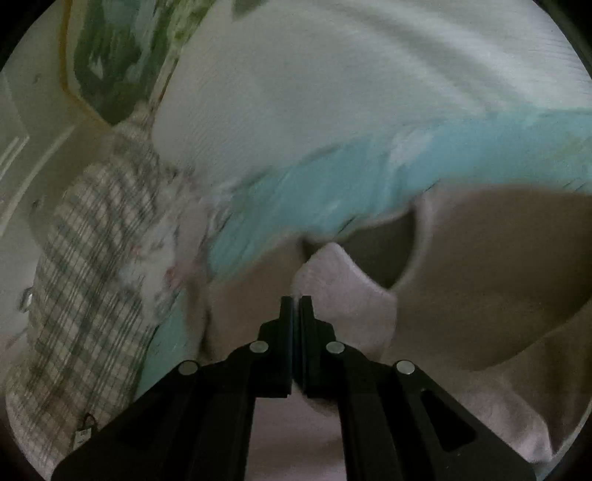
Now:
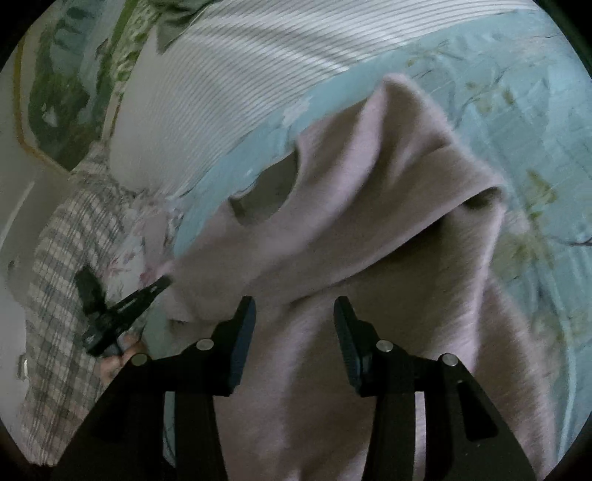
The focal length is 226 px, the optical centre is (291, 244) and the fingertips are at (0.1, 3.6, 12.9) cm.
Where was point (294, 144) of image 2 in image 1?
[410, 204]
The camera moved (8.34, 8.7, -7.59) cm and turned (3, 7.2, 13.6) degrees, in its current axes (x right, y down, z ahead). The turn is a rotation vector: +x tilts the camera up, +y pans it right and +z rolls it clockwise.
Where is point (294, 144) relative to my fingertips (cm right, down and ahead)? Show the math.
Same point in image 1: (410, 204)
Lens distortion: too large to triangulate
Depth by eye ≈ 31.5 cm
Right of the camera ≈ 0.4 cm
Down from the camera ≈ -14.9 cm
Offset = (right, down, depth) − fingertips = (0.4, -14.9, 31.5) − (0.1, 3.6, 12.9) = (0.3, -18.5, 18.6) cm
Is that point where the fingertips would close? no
